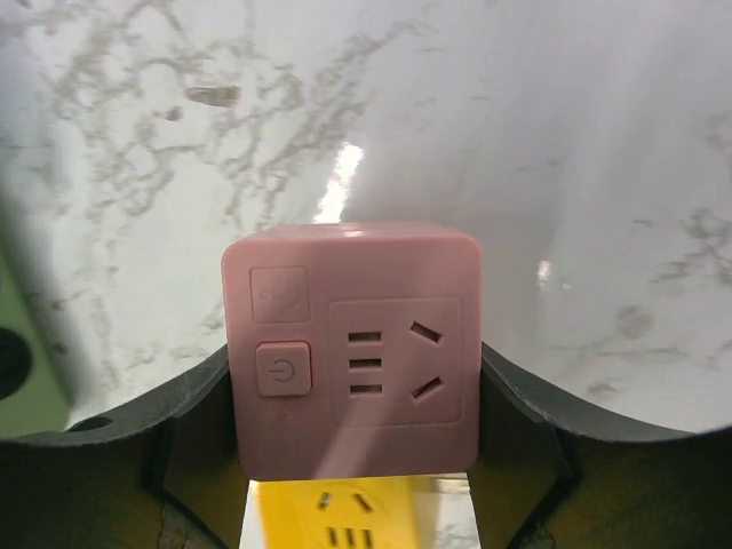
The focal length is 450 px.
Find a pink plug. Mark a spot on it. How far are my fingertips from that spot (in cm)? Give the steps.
Where the fingertips would meet: pixel (358, 338), depth ≈ 14.9 cm
Pink plug: pixel (355, 317), depth ≈ 10.3 cm
Forward = object depth - fingertip depth = 10.3 - 14.9 = -4.6 cm
Right of the fingertips ≈ 0.0 cm
Down from the fingertips ≈ -1.1 cm
Total distance = √(forward² + right² + down²) = √((-4.6)² + 0.0² + (-1.1)²) = 4.7 cm
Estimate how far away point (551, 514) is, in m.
0.068
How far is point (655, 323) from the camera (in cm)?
16.7
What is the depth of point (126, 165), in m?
0.211
